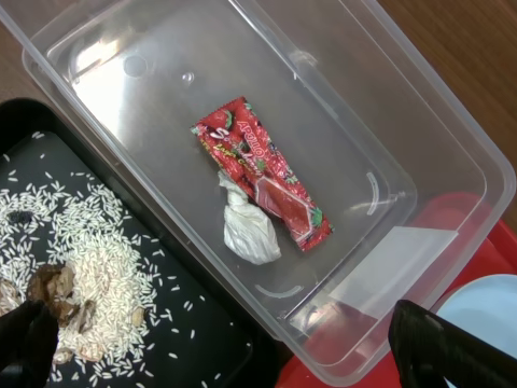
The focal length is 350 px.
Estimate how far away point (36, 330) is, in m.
0.086
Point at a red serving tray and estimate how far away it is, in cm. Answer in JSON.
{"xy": [504, 257], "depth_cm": 33.0}
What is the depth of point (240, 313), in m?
0.276
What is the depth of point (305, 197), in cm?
28.0
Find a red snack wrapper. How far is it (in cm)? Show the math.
Pixel: (231, 133)
Edges: (216, 111), (312, 246)
Size in the image = √((312 − 216)² + (246 − 111)²) = 166 px
Real size ≈ 13.4 cm
Distance = focal length × real size ÷ size in the image = 350 × 13.4 ÷ 166 = 28.3 cm
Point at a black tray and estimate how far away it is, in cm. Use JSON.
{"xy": [228, 350], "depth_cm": 27.6}
